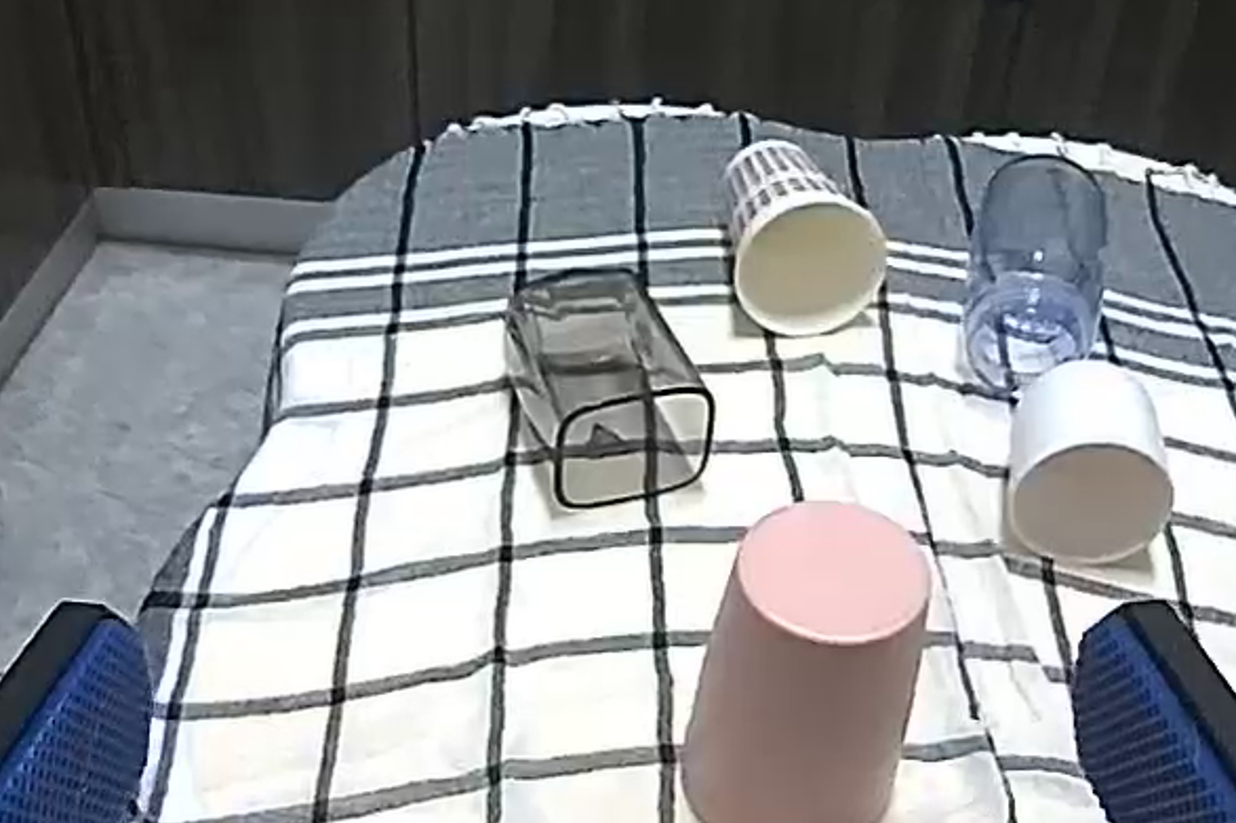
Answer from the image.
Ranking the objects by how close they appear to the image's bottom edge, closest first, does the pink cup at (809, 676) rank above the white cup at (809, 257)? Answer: yes
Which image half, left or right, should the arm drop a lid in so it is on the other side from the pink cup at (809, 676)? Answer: left
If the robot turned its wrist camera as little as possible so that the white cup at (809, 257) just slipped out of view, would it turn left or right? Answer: left
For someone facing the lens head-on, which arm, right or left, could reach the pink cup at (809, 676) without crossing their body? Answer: left
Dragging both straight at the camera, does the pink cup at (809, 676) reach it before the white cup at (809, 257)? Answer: yes
